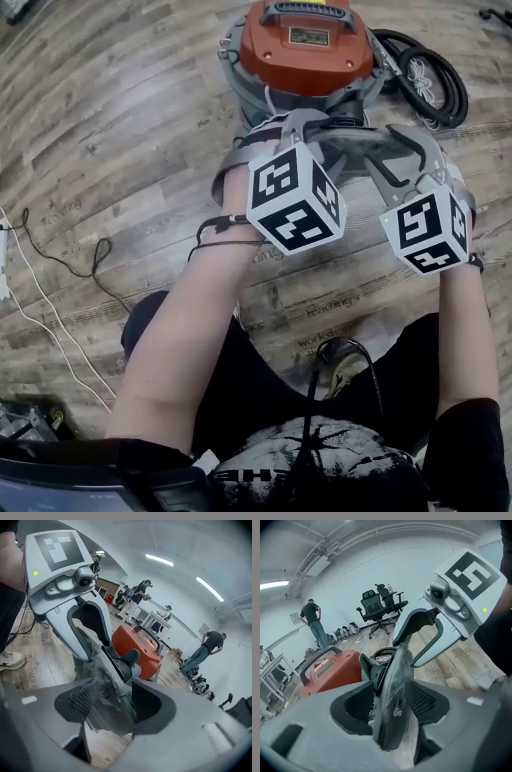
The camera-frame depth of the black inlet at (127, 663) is 6.7 inches.
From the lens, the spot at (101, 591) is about 180.2 inches away.
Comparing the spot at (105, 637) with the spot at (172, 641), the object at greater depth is the spot at (172, 641).
